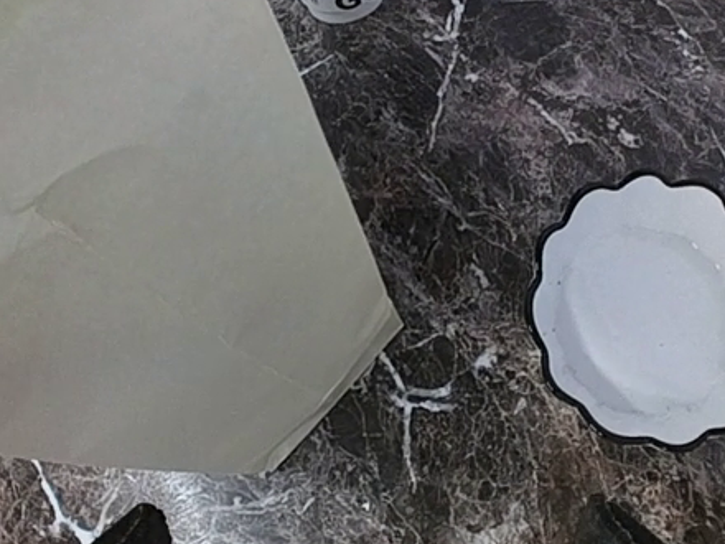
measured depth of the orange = Not in view.
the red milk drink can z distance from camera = No red milk drink can in view.
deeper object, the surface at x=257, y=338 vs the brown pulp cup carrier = Can't see any brown pulp cup carrier.
pixel of the scalloped plate = x=661, y=310
